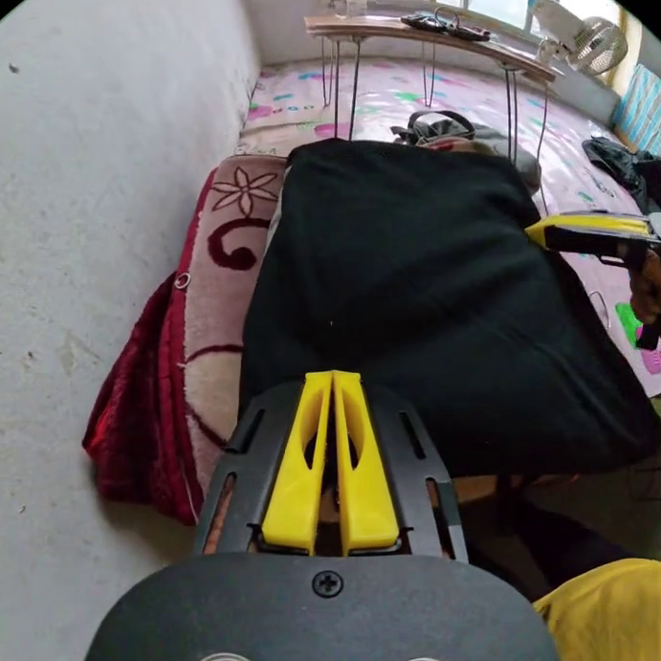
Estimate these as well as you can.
From this vantage point, how far off is point (467, 412) in metres? Roughly is fine. Just the number. 0.16
Is distance camera to point (443, 492) smaller than 0.14 m? Yes.
the depth at point (307, 313) in metres? Roughly is fine. Just the number. 0.20
Please tell me the depth of point (504, 386) as seen from the camera. Use metres. Roughly is fine. Just the number. 0.16
In terms of depth, which comes first from the camera: point (355, 477) or point (103, 490)? point (355, 477)
